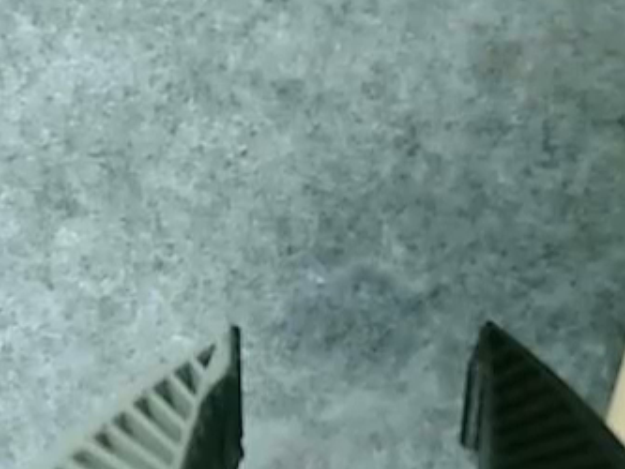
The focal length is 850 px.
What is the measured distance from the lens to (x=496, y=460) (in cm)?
9.8

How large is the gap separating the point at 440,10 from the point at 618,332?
52 mm

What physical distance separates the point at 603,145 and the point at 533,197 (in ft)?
0.038

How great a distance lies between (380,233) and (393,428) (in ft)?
0.096

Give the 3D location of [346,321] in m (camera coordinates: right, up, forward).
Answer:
(0.005, -0.013, 0.123)

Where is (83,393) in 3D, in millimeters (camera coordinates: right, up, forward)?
(-35, -24, 130)

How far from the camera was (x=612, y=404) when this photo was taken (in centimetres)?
12.2

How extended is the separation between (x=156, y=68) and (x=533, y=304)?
63 millimetres

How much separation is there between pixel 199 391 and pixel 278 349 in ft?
0.080

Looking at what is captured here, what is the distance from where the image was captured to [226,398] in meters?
0.107

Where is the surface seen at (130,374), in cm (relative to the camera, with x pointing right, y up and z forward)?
(-2.7, -2.1, 12.8)

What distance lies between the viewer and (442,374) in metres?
0.124

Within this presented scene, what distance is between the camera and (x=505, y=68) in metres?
0.115

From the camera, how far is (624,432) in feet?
0.400

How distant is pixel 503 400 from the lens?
0.107 meters

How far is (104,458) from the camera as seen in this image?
9.2cm

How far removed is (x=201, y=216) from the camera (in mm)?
122

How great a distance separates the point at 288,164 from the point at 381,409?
39 mm
